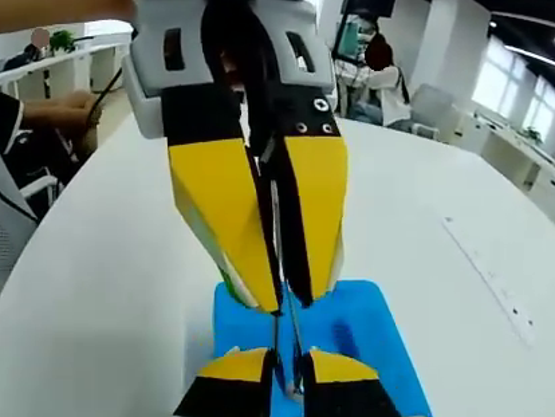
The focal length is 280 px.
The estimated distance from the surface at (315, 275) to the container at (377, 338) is 0.147 m.
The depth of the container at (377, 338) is 0.182 m.
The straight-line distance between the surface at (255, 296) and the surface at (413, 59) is 5.021 m.
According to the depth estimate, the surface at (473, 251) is 0.359 m from the camera.
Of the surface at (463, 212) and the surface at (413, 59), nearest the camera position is the surface at (463, 212).
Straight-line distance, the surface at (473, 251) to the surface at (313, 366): 0.399 m.
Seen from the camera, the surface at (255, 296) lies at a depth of 0.070 m.
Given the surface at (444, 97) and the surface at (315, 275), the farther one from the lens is the surface at (444, 97).
